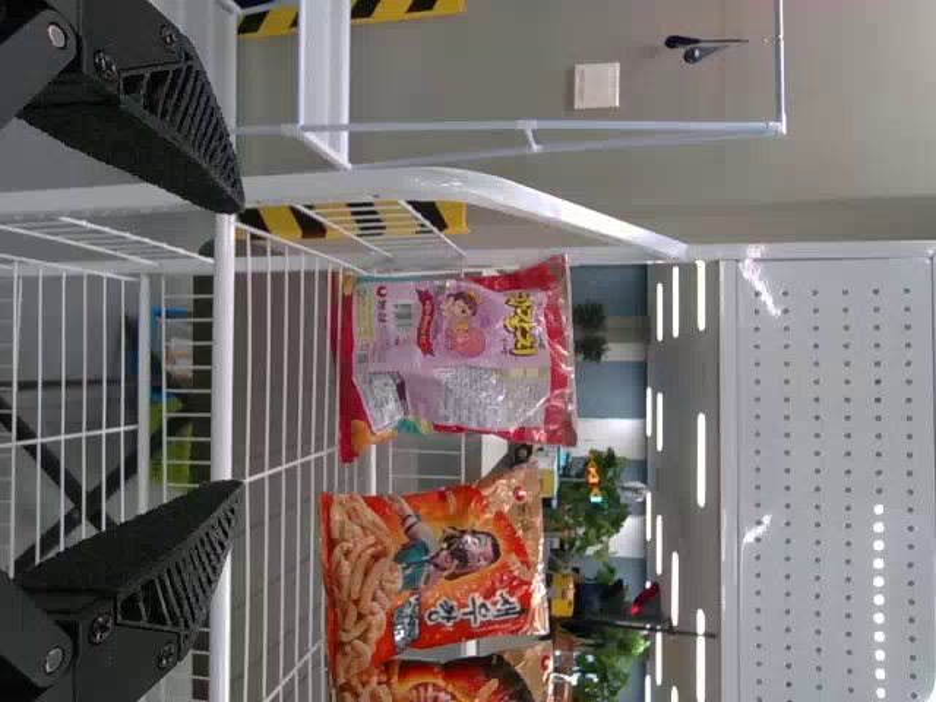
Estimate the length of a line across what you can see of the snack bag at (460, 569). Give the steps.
Physical span ≈ 19.8 cm
Edge pixels: (326, 588), (542, 558)
Span in pixels = √((542 - 326)² + (588 - 558)²) = 218 px
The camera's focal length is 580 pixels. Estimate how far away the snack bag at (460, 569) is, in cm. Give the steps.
Distance from the camera = focal length · physical span / span in pixels = 580 · 19.8 / 218 = 52.7 cm
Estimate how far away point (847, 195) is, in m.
1.418
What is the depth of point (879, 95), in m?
1.400
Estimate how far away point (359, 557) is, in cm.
48.9
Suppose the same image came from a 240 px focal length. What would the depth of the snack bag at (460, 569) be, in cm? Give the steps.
Distance from the camera = focal length · physical span / span in pixels = 240 · 19.8 / 218 = 21.8 cm
